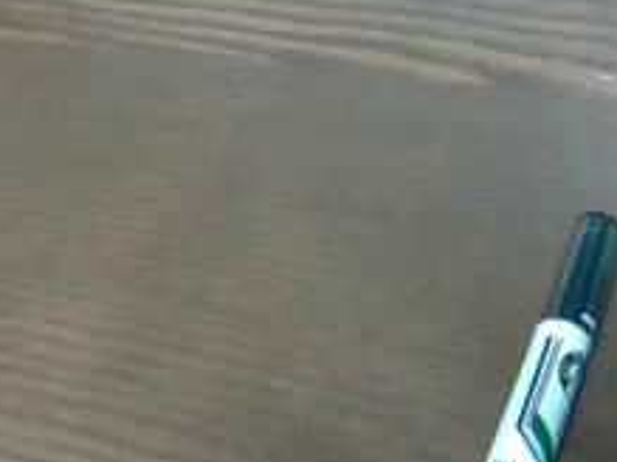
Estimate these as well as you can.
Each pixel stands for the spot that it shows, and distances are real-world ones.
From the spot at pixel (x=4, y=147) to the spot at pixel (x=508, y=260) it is 17.8 cm.
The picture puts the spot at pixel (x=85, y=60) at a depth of 35.5 cm.
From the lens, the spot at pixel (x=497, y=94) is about 30.1 cm away.
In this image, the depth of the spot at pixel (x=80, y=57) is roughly 35.7 cm.
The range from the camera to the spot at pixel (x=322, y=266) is 27.1 cm.
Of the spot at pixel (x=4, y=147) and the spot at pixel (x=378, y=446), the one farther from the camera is the spot at pixel (x=4, y=147).
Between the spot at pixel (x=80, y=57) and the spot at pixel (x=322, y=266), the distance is 14.1 cm.
